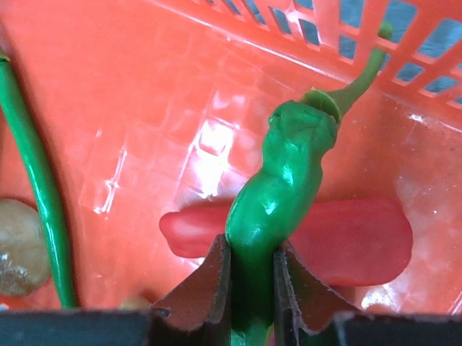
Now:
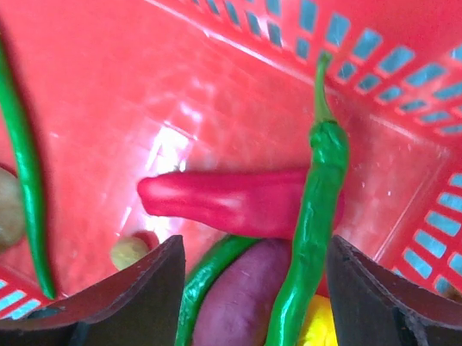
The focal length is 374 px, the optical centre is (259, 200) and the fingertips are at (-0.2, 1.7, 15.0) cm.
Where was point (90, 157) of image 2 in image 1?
[111, 188]
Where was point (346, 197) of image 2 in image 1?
[413, 227]
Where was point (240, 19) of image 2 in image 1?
[266, 17]
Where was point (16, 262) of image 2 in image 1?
[46, 302]
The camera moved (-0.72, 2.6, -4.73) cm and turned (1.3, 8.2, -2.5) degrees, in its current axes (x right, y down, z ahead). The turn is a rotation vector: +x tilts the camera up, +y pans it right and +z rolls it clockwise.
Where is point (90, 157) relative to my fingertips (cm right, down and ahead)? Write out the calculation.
In image 1: (111, 188)
Lens distortion: small
Corrected for the turn = (111, 188) rotated by (-1.3, -8.2, 2.5) degrees = (46, 188)
Parallax in x = 46 - 90 = -44 px
Pixels from centre = 46 - 259 = -213 px
Depth = (focal length · move right - pixels from centre · move ahead) / parallax = (374 · (-0.72) - (-213) · (-4.73)) / (-44) = (-269.28 - 1007.49) / (-44) = -1276.77 / (-44) = 29.0 cm
Right of the camera ≈ -13.3 cm
Down from the camera ≈ -3.4 cm
Offset = (right, down, depth) - fingertips = (-13.3, -3.4, 29.0) - (-0.2, 1.7, 15.0) = (-13.1, -5.1, 14.0) cm
Would closing now pinch that exact spot? no
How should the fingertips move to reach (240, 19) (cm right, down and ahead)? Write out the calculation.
In image 1: (266, 17)
Lens distortion: small
Corrected for the turn = (266, 17) rotated by (-1.3, -8.2, 2.5) degrees = (220, 26)
Parallax in x = 220 - 240 = -20 px
Pixels from centre = 220 - 259 = -39 px
Depth = (focal length · move right - pixels from centre · move ahead) / parallax = (374 · (-0.72) - (-39) · (-4.73)) / (-20) = (-269.28 - 184.47) / (-20) = -453.75 / (-20) = 22.7 cm
Right of the camera = (x - centre x) · depth / focal length = (240 - 259) · 22.7 / 374 = -1.2 cm
Down from the camera = (y - centre y) · depth / focal length = (19 - 200) · 22.7 / 374 = -11.0 cm
Offset = (right, down, depth) - fingertips = (-1.2, -11.0, 22.7) - (-0.2, 1.7, 15.0) = (-1.0, -12.7, 7.7) cm
Would closing now pinch that exact spot? no
